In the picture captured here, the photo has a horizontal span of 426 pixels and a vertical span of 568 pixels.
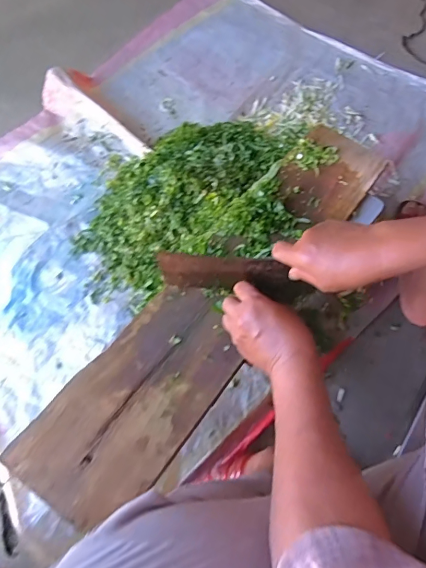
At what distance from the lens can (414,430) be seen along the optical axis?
497 mm

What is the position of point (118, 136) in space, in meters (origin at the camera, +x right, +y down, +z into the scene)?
(-0.216, -0.345, 0.913)

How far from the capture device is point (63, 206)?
2.959ft

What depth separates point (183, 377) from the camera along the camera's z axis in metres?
0.551

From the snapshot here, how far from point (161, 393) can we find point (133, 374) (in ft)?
0.146

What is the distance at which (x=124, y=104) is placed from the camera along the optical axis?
3.130 ft

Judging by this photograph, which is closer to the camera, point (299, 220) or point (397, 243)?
point (397, 243)

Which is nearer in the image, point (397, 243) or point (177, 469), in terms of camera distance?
point (397, 243)

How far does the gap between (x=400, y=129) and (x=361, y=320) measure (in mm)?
446

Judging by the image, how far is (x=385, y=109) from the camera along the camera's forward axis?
0.848 metres

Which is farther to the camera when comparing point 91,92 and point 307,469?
point 91,92

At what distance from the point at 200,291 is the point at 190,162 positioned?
1.172 ft

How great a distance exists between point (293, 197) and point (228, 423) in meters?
0.377

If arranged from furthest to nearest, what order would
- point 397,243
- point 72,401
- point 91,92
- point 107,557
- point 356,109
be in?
point 91,92 > point 356,109 > point 72,401 > point 397,243 > point 107,557

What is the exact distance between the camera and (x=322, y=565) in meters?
0.268

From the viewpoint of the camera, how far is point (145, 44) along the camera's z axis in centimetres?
101.8

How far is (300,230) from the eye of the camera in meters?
0.570

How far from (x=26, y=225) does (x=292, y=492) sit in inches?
30.50

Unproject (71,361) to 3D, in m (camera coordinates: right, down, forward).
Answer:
(-0.245, 0.123, 0.805)

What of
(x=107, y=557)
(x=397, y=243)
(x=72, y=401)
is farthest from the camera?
(x=72, y=401)

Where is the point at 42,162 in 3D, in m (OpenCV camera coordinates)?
(-0.391, -0.291, 0.947)

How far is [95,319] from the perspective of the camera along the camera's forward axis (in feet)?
2.706

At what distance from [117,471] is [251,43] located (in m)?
0.969
